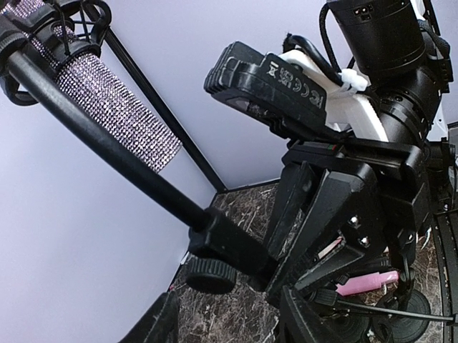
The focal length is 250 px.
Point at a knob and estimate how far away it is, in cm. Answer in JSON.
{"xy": [211, 275], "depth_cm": 8.9}
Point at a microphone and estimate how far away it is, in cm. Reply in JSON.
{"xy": [118, 107], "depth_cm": 13.5}
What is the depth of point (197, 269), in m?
0.091
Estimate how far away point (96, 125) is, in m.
0.083
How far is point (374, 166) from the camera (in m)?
0.110
